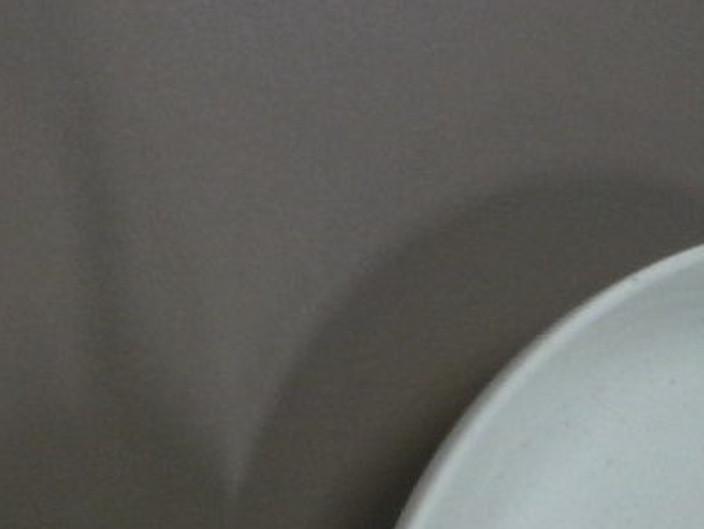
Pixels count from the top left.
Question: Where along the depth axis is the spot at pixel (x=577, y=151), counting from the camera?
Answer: about 20.0 centimetres

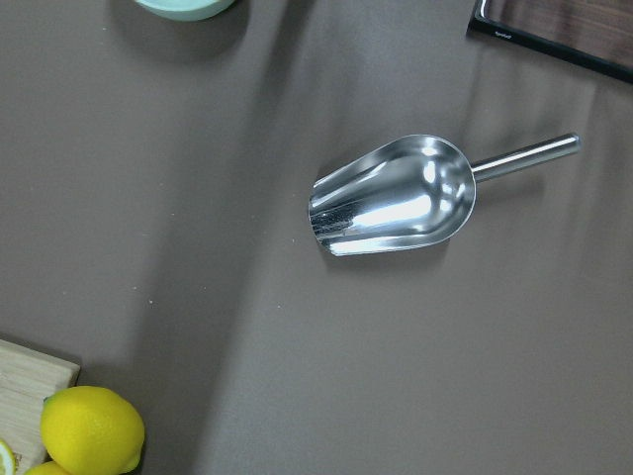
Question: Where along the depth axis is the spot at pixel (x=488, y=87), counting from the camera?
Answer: about 44.2 centimetres

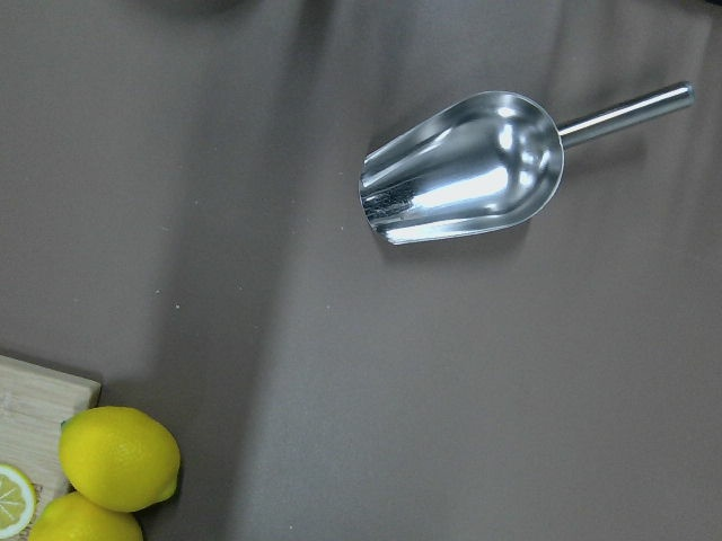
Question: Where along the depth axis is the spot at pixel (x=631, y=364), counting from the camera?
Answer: about 41.4 centimetres

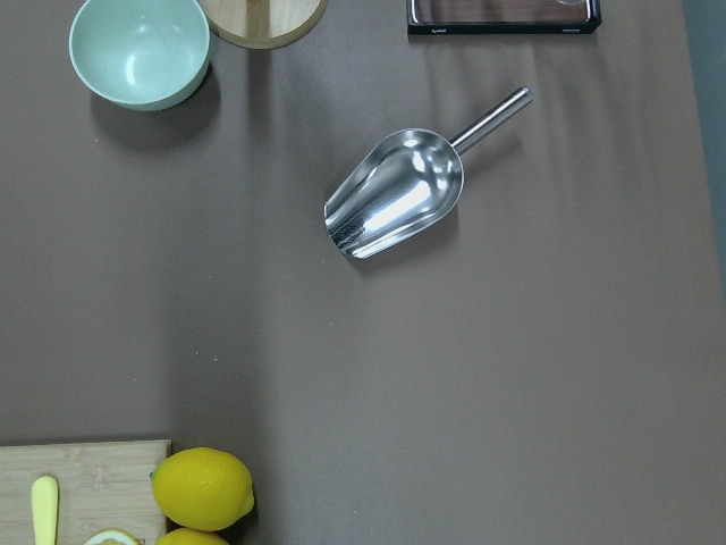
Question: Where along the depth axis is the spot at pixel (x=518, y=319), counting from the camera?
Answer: about 52.8 centimetres

